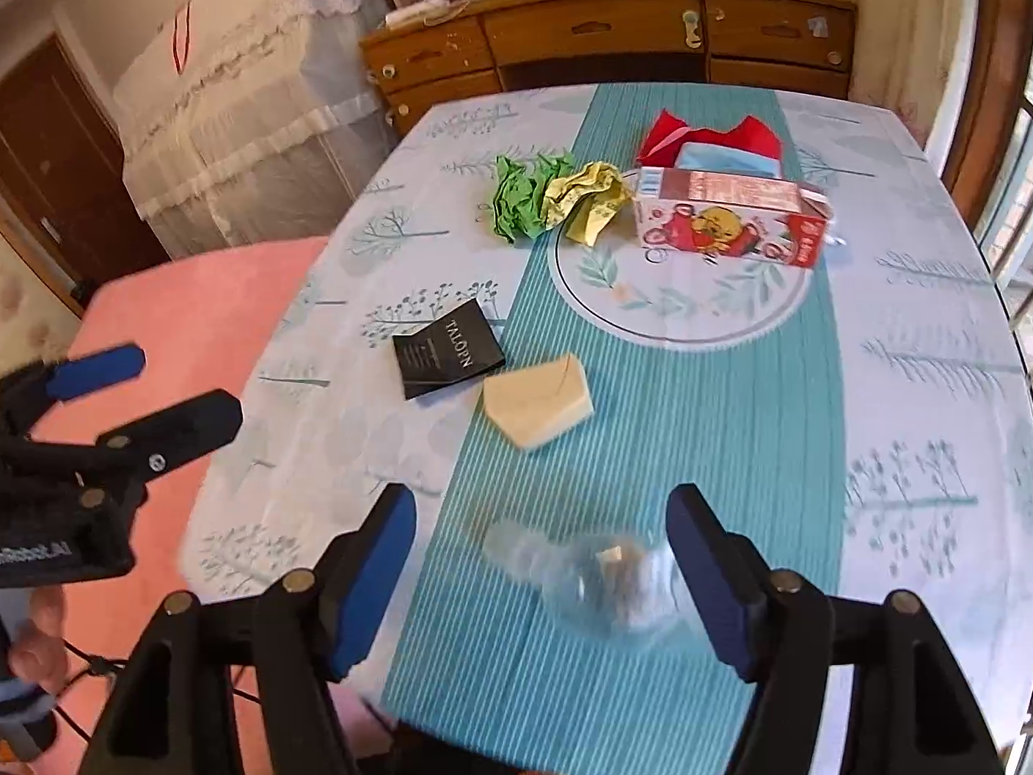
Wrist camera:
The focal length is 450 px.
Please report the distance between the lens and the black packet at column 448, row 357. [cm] about 30.0 cm
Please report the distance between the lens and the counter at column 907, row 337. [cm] about 23.4 cm
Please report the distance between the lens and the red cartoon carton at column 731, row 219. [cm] about 26.9 cm
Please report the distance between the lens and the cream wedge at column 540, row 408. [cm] about 24.8 cm
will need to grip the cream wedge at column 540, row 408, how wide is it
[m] about 0.060 m
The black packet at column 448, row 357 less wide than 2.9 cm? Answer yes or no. no
